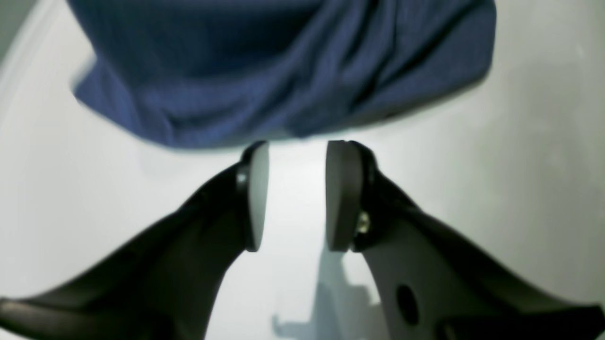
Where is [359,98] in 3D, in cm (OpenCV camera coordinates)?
(4.2, -6.0, 20.6)

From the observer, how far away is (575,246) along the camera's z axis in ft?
0.532

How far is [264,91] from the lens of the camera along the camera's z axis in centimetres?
21.7

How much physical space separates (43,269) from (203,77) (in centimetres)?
29.5

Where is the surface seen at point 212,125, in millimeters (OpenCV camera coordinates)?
(-90, -44, 242)

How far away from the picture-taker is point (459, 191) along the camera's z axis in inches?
7.28

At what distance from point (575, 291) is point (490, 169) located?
9.0cm

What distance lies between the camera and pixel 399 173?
198 mm

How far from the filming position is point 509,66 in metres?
0.186

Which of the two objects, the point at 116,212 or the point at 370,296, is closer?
the point at 370,296

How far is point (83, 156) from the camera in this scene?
0.294m

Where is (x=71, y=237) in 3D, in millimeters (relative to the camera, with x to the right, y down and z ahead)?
(-266, 73, 286)

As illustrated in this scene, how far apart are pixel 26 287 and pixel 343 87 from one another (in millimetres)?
426

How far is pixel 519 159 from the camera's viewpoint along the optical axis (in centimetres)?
17.6

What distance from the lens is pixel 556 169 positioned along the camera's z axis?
0.556ft

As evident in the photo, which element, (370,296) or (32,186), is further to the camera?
(32,186)

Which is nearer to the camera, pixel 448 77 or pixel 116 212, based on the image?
pixel 448 77

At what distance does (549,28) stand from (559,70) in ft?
0.110

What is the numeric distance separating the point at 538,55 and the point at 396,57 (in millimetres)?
100

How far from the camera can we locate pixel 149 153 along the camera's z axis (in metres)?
0.270

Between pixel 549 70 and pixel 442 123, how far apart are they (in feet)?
0.257
